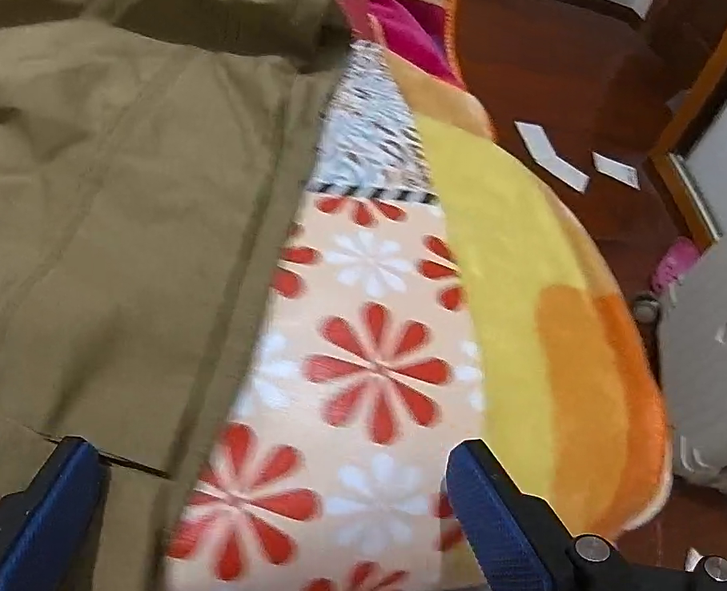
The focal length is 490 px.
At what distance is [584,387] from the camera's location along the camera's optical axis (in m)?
0.16

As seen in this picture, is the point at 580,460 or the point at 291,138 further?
the point at 291,138

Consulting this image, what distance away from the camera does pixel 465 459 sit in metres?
0.11

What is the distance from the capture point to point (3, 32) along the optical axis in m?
0.17

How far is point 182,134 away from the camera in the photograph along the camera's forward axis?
169 millimetres

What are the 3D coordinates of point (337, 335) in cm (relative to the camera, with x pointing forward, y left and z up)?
(14.1, 0.7, -1.2)

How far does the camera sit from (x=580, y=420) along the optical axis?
0.15 m

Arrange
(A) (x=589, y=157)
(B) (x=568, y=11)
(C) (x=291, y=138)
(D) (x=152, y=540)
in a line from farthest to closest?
(B) (x=568, y=11)
(A) (x=589, y=157)
(C) (x=291, y=138)
(D) (x=152, y=540)

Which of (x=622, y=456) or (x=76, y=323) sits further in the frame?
(x=622, y=456)

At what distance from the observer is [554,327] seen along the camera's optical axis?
0.17m

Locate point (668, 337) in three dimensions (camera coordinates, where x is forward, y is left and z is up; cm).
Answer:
(77.7, -56.4, -6.7)

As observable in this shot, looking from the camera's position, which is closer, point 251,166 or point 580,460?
point 580,460

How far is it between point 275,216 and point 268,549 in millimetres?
103

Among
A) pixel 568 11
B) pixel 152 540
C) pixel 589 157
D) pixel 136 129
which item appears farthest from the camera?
pixel 568 11

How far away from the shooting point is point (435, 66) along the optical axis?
0.36 meters

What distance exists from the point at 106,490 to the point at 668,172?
134.1cm

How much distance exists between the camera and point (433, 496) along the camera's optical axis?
0.13 metres

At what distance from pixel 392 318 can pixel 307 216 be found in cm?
4.8

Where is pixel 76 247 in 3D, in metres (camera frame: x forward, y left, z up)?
(0.129, 0.084, 0.015)

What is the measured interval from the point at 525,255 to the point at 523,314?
0.107 ft

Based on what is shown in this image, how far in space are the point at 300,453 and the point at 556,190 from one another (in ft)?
3.44

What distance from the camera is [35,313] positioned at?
0.11 metres

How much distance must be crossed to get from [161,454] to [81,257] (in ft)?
0.21
